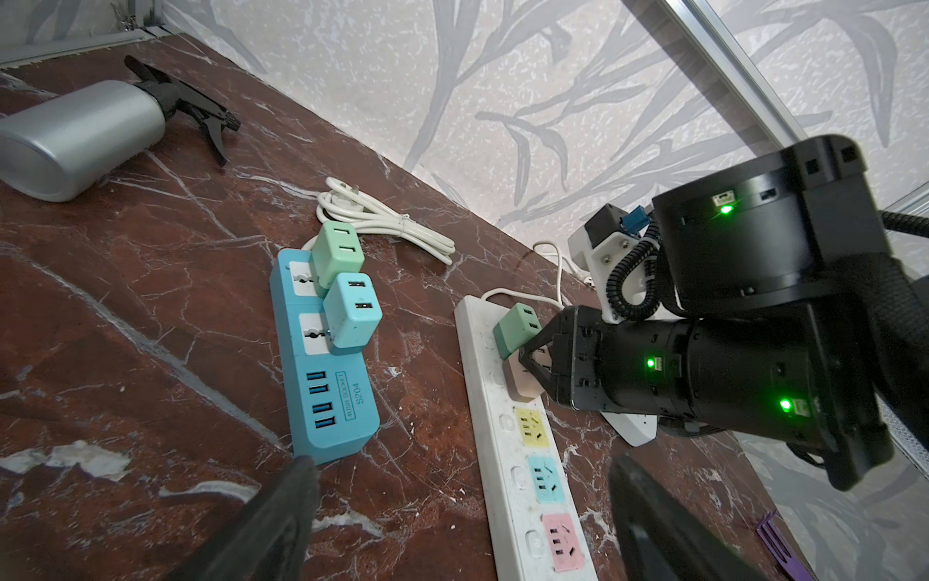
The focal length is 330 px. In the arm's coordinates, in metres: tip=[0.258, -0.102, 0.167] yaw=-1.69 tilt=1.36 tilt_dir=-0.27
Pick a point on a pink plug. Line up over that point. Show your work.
Pink plug: pixel (522, 380)
Going straight down, the gripper lands: below the picture
Error right in the picture ~ 0.147 m
Error up in the picture ~ 0.145 m
Picture right, in the arm's axes = (cos(yaw), sin(yaw)) = (cos(-1.69), sin(-1.69)) = (-0.119, -0.993)
Picture up, in the arm's axes = (-sin(yaw), cos(yaw)) = (0.993, -0.119)
Move = error right * picture right + error up * picture up = 0.147 * (-0.119, -0.993) + 0.145 * (0.993, -0.119) = (0.126, -0.163) m
Goal = tip + move = (0.258, -0.102) + (0.126, -0.163) = (0.384, -0.265) m
Distance to move = sqrt(0.126**2 + (-0.163)**2) = 0.206 m
Lined up before moving (within 0.02 m)? 0.206 >= 0.02, so no
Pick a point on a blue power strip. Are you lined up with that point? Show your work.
Blue power strip: pixel (326, 402)
Going straight down, the gripper lands: below the picture
Error right in the picture ~ -0.019 m
Error up in the picture ~ 0.082 m
Picture right, in the arm's axes = (cos(yaw), sin(yaw)) = (cos(-1.69), sin(-1.69)) = (-0.119, -0.993)
Picture up, in the arm's axes = (-sin(yaw), cos(yaw)) = (0.993, -0.119)
Move = error right * picture right + error up * picture up = -0.019 * (-0.119, -0.993) + 0.082 * (0.993, -0.119) = (0.084, 0.009) m
Goal = tip + move = (0.258, -0.102) + (0.084, 0.009) = (0.342, -0.093) m
Distance to move = sqrt(0.084**2 + 0.009**2) = 0.084 m
Lined up (within 0.02 m)? 0.084 >= 0.02, so no
